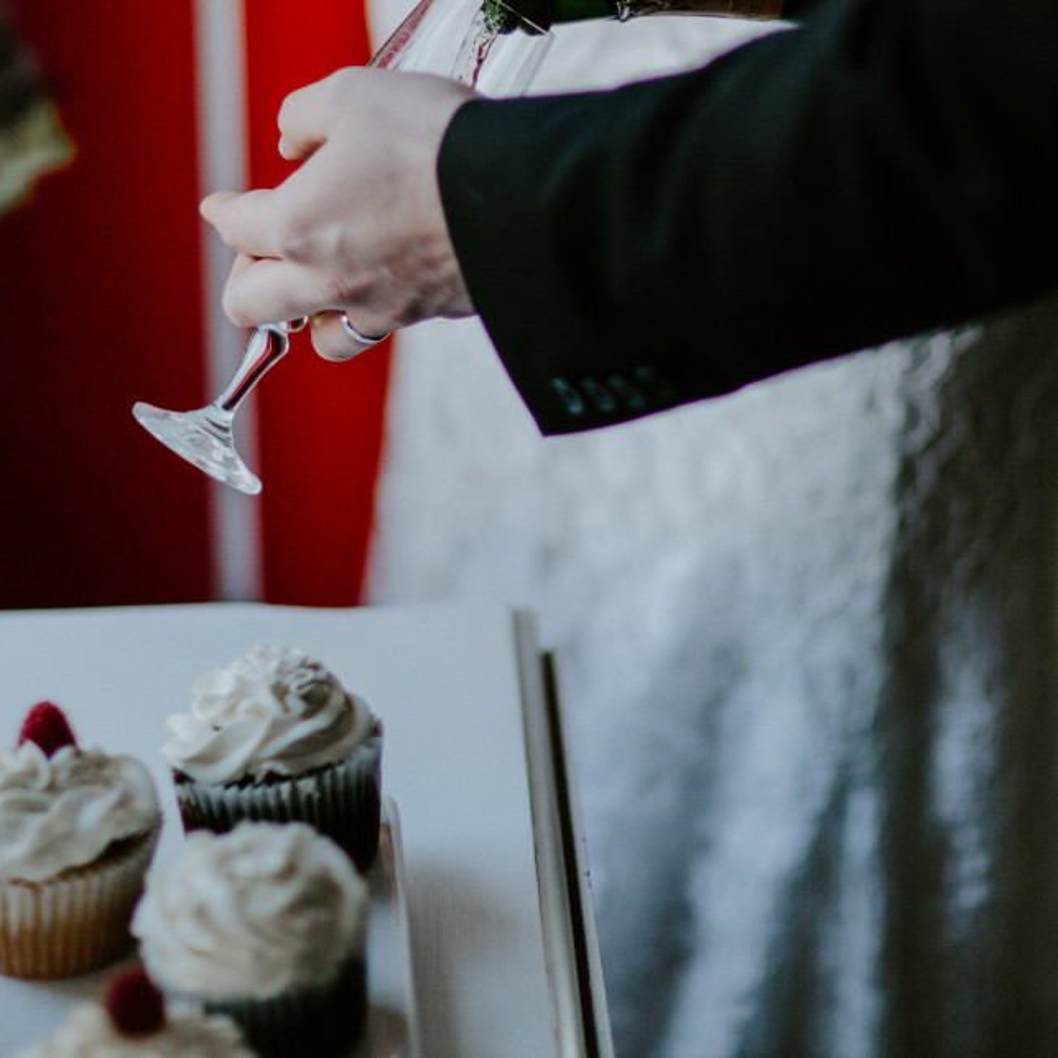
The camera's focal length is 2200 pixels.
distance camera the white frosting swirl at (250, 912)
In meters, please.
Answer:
Approximately 0.582 meters.
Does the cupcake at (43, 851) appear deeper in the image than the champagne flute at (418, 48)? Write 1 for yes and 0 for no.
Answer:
0
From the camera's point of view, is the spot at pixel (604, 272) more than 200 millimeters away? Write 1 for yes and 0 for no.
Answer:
1
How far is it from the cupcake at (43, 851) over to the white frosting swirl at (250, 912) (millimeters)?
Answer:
Approximately 82 millimeters.
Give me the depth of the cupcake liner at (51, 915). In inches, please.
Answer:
Approximately 24.7 inches.
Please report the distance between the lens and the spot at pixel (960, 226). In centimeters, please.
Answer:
Approximately 56.9 centimeters.
